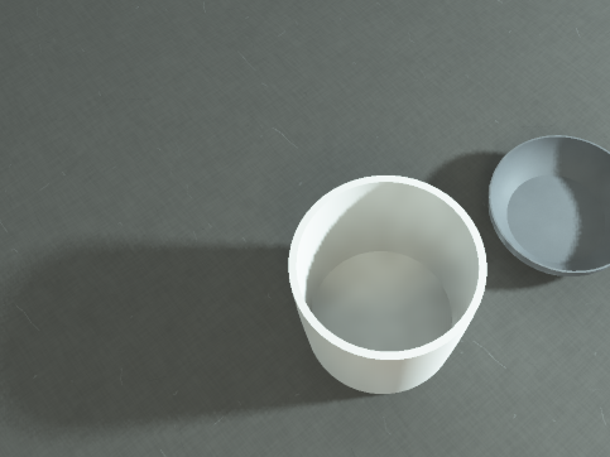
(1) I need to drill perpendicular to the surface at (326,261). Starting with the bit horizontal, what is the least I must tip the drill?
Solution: 2 deg
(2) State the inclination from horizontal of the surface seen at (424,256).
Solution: 87 deg
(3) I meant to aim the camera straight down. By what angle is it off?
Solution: 25 deg
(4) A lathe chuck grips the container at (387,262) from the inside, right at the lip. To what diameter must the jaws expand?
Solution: 10 cm
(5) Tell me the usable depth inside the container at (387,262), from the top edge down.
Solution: 10 cm
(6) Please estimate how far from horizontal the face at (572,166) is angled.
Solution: 43 deg
